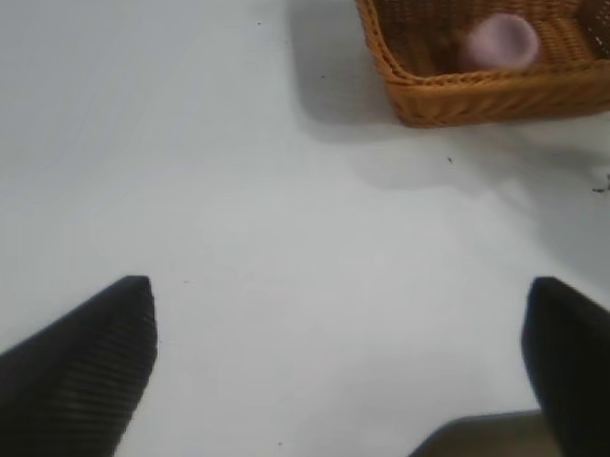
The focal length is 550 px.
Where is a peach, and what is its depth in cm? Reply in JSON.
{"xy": [499, 41], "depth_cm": 43.7}
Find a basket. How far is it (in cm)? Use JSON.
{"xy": [497, 95], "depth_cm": 39.4}
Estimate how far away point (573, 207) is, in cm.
40.1
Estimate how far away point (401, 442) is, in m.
0.31
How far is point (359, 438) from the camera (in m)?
0.31
